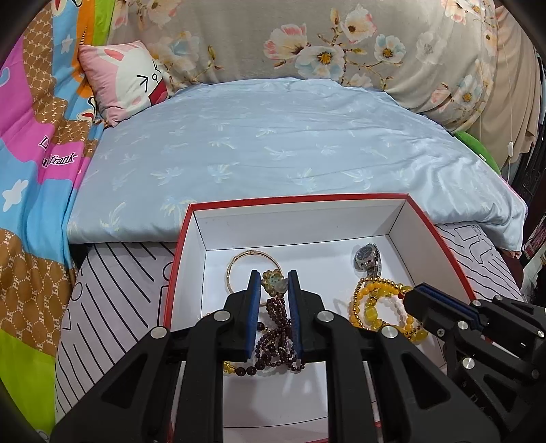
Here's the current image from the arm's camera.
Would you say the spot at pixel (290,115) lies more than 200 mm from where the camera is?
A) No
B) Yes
B) Yes
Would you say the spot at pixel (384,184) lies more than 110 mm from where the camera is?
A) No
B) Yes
B) Yes
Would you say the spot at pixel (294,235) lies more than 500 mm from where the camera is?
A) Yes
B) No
B) No
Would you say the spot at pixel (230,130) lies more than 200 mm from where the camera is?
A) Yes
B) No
A) Yes
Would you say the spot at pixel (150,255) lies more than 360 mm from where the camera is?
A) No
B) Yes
A) No
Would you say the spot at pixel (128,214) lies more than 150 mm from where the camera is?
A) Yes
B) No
A) Yes
